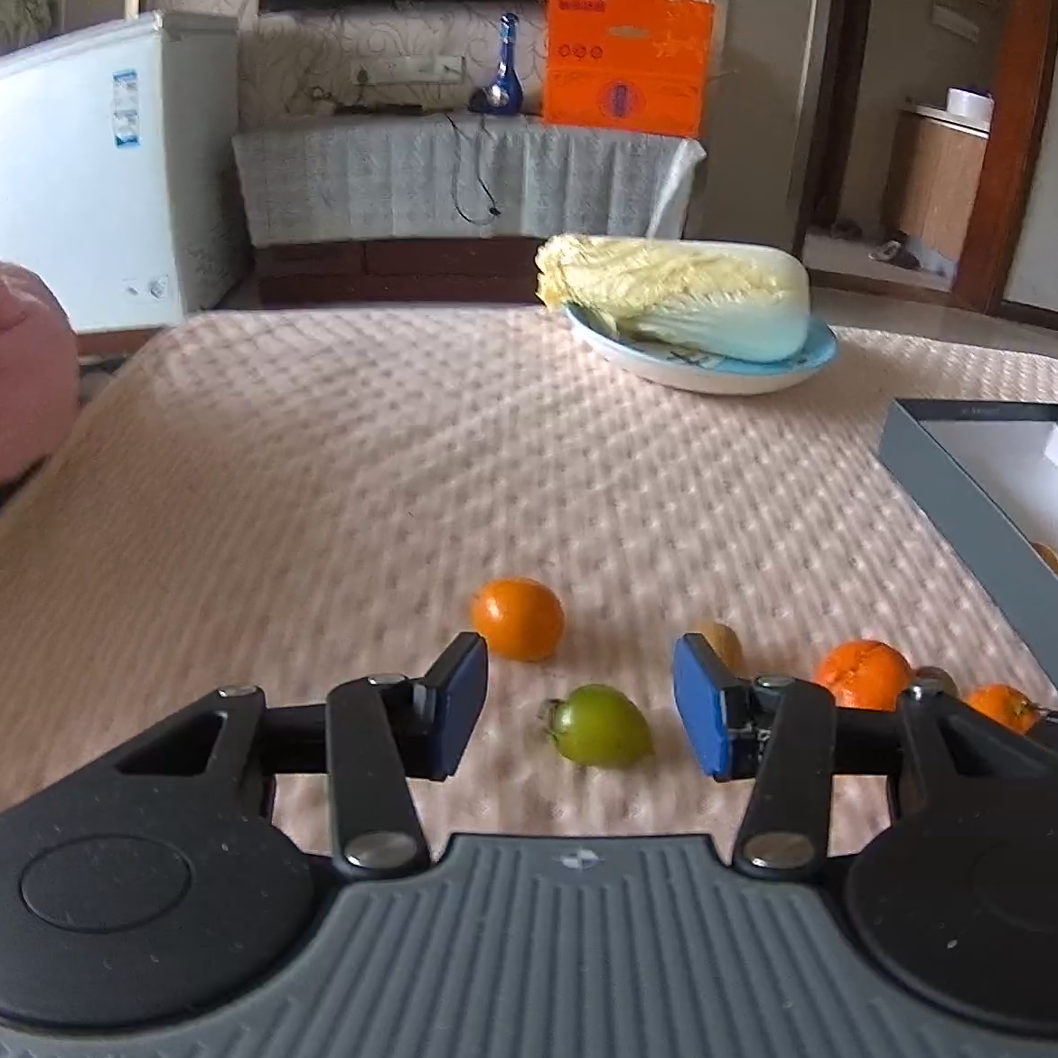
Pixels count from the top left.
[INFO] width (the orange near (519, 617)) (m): 0.035
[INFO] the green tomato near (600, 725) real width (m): 0.030
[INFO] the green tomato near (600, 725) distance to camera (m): 0.205
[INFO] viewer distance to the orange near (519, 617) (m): 0.240
